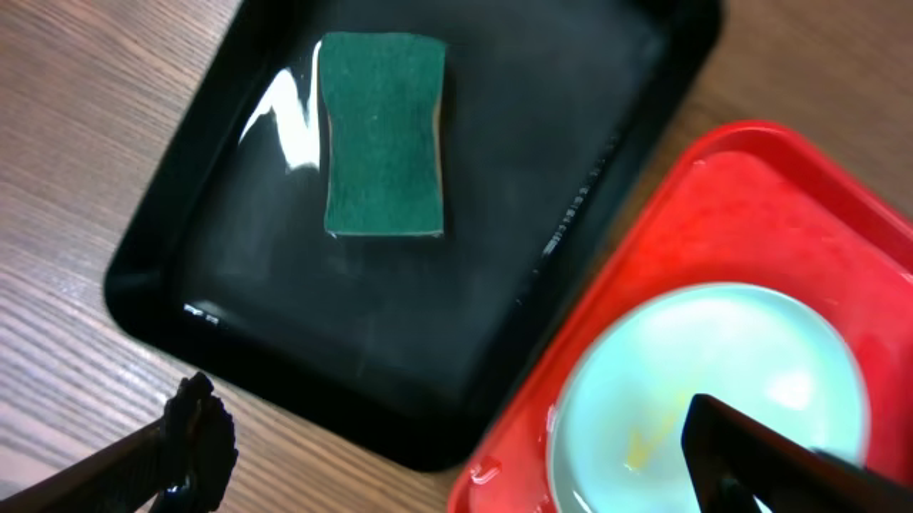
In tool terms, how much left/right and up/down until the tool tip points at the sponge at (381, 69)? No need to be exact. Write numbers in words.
one inch left and two inches up

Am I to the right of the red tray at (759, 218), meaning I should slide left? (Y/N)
N

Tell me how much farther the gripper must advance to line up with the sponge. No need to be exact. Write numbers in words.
six inches

